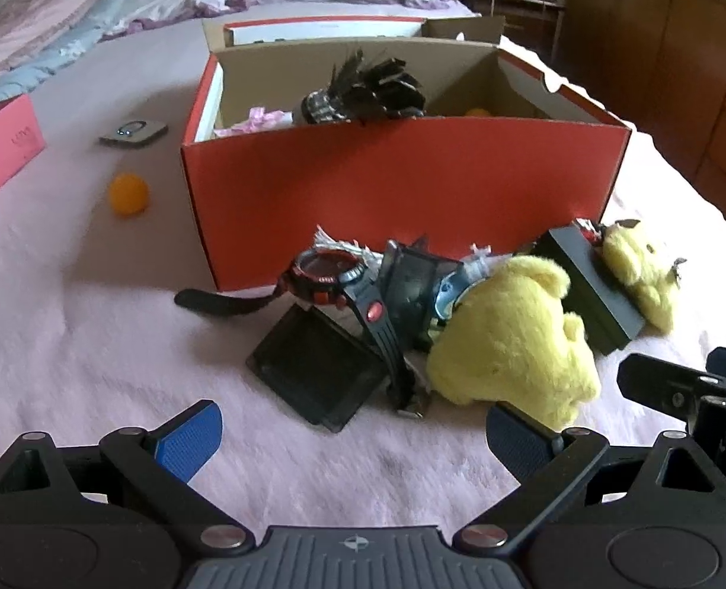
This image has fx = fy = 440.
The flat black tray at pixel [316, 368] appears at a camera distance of 25.9 centimeters.
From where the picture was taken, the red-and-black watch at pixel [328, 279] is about 22.2 centimeters away.
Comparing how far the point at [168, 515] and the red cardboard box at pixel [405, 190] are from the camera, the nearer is the point at [168, 515].
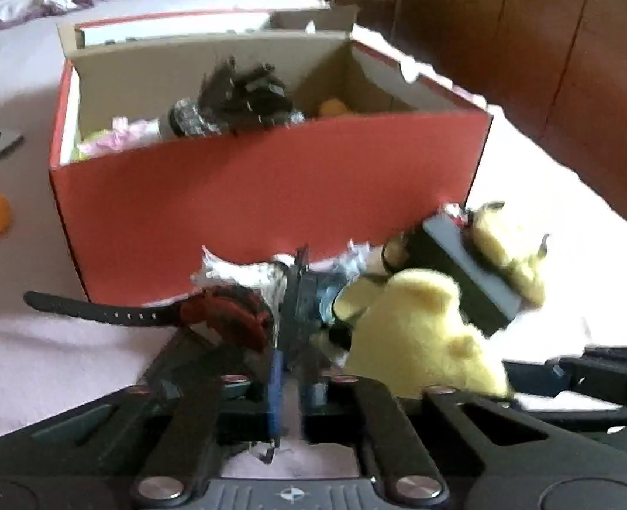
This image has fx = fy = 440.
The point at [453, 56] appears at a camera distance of 170.2 centimeters.
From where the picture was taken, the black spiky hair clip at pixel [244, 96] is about 22.8 centimeters away.
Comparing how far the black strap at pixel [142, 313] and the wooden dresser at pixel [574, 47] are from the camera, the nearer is the black strap.
